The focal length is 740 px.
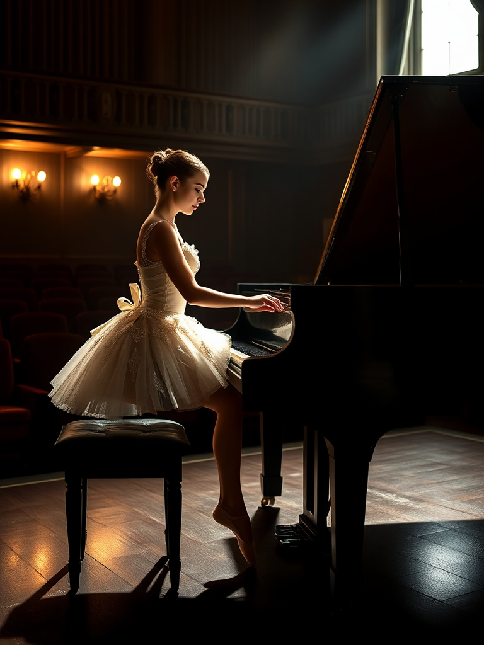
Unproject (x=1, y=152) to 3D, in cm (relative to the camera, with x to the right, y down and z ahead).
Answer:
(-350, -247, 1080)

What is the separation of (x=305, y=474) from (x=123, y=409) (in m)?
0.84

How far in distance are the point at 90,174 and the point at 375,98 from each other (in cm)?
961

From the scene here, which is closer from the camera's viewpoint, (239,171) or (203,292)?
(203,292)

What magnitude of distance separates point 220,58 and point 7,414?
9.49m

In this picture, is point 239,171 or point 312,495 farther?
point 239,171

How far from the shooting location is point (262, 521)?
3.39 meters

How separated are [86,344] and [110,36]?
9.92m

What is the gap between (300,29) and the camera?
12.3m

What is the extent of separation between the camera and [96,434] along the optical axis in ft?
8.35

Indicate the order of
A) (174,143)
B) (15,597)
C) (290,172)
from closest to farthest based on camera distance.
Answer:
(15,597) → (174,143) → (290,172)

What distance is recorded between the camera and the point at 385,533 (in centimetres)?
323

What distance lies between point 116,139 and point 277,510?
7.85 meters

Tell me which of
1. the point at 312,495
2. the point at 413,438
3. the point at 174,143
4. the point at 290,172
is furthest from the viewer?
the point at 290,172

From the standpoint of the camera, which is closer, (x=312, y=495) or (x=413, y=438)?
(x=312, y=495)

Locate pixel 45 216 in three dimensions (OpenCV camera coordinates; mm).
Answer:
(-2985, -1609, 11242)

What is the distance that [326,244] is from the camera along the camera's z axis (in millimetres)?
2756

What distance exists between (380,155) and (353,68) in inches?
386

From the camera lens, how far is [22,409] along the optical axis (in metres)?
4.21

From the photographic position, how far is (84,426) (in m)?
2.68

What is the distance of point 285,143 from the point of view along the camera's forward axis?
1162cm

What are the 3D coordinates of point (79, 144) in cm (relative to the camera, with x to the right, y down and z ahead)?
(-222, -243, 1012)

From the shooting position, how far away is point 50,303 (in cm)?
663
